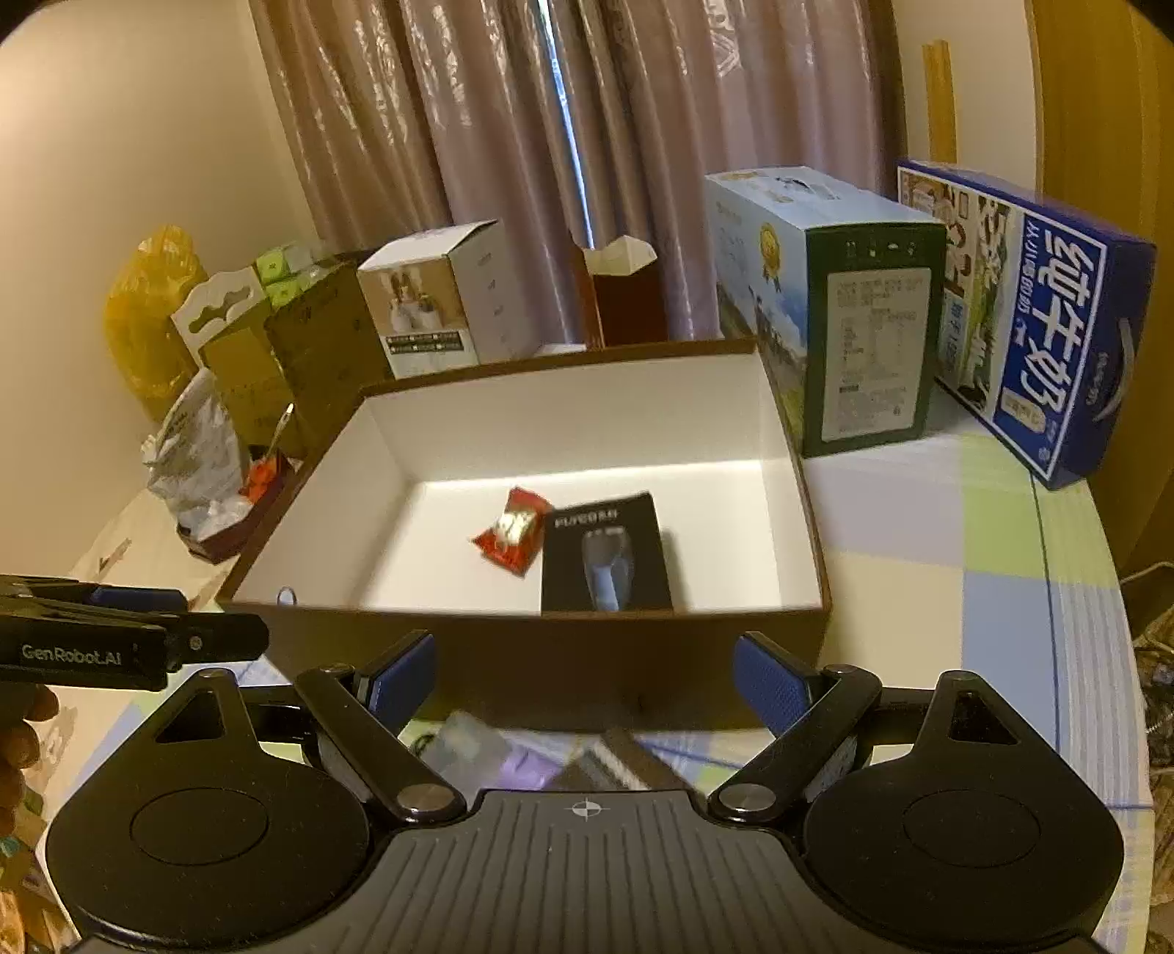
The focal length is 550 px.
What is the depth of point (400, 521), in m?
0.490
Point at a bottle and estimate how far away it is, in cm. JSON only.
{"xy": [470, 742], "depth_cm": 28.4}
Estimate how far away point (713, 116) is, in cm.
101.7
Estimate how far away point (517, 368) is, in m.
0.425
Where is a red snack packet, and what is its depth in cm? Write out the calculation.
Position in the image: (514, 533)
Endpoints: (495, 564), (540, 496)
Span in the image = sqrt((540 - 495)**2 + (564 - 496)**2) = 82 px
Physical span ~ 6.4 cm
Depth = focal length * physical span / span in the image = 550 * 6.4 / 82 = 42.9 cm
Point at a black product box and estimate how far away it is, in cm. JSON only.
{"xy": [607, 555], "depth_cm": 34.9}
